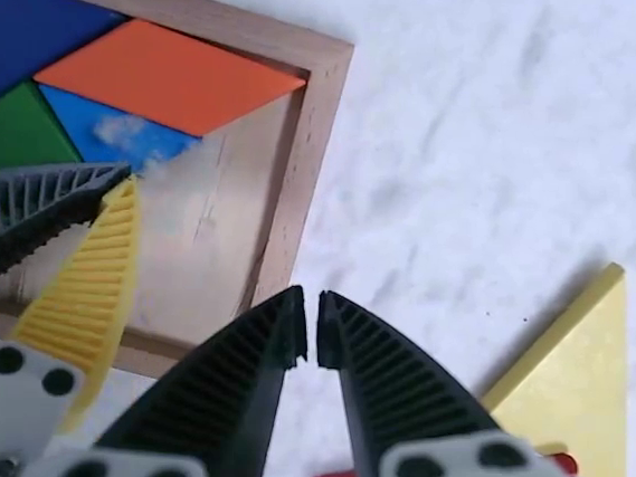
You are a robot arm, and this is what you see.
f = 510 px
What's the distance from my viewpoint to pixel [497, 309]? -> 0.180 m.
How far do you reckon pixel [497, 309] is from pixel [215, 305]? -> 0.100 m.
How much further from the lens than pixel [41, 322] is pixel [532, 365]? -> 0.053 m.
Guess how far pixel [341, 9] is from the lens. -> 0.152 m.
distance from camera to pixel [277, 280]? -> 0.176 m.
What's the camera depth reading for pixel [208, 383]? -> 0.098 m.
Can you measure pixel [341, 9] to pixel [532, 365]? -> 0.134 m.
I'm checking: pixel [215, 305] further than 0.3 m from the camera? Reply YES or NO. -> NO.
